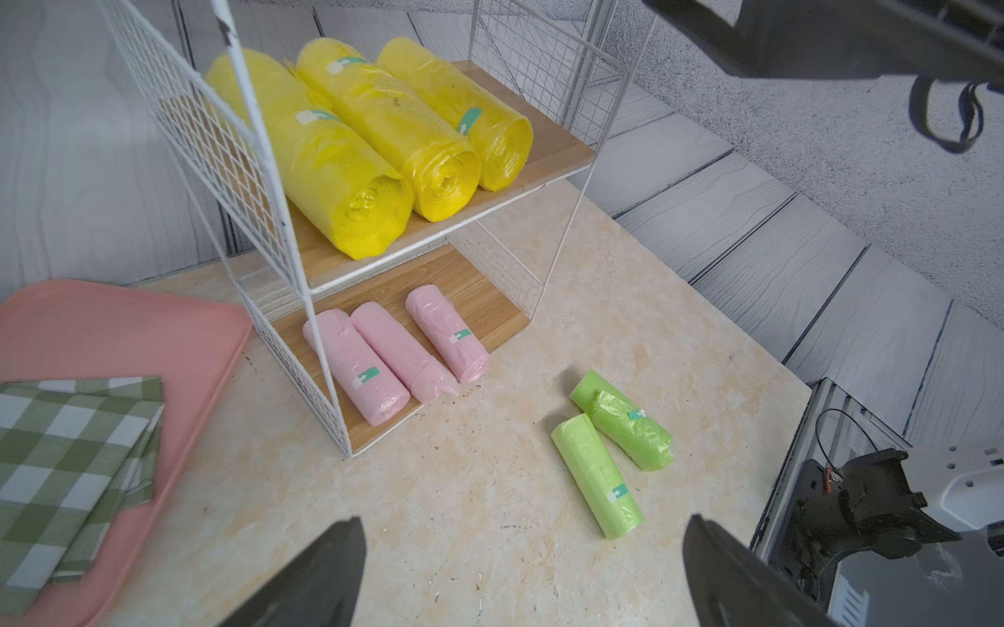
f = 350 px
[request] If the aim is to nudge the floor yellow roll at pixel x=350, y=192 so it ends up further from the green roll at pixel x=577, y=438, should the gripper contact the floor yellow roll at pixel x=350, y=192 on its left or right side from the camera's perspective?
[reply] right
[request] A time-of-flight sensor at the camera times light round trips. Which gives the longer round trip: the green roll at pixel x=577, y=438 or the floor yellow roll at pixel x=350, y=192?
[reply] the green roll
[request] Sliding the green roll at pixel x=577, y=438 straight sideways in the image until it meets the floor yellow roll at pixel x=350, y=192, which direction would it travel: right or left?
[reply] left
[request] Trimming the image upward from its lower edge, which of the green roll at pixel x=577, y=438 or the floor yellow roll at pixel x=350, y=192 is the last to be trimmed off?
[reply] the floor yellow roll
